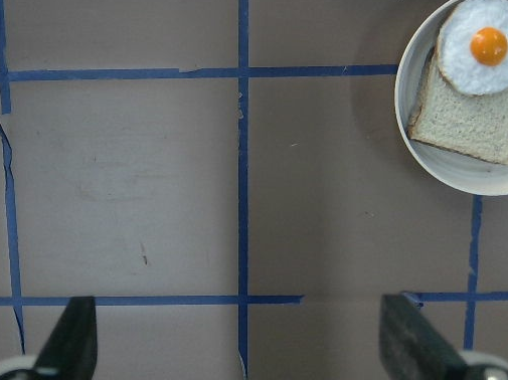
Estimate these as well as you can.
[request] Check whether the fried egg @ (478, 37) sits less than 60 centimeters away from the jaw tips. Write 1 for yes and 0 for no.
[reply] 1
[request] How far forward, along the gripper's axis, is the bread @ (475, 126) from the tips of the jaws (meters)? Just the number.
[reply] 0.294
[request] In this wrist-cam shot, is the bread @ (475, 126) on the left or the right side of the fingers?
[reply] right
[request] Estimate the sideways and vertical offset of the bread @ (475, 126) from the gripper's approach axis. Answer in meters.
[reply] 0.251 right; 0.039 up
